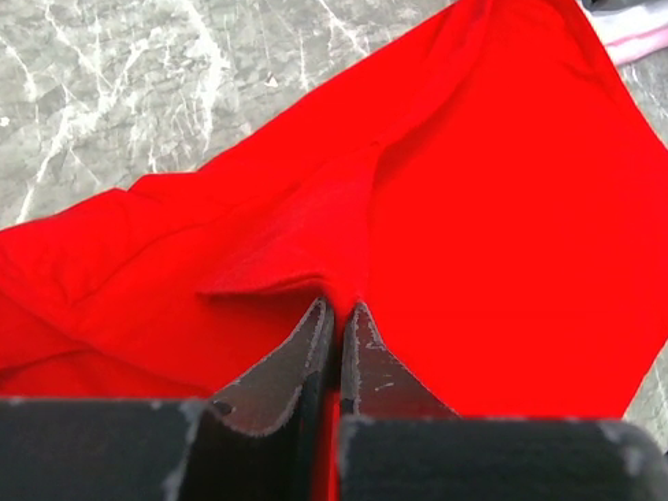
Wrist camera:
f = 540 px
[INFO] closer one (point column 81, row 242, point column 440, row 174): point column 81, row 242
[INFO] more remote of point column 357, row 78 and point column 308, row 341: point column 357, row 78
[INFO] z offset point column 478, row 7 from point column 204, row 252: 15 cm
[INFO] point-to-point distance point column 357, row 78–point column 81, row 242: 24 cm
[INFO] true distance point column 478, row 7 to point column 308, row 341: 47 cm
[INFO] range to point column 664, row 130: 57 cm
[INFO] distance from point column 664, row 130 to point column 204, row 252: 53 cm
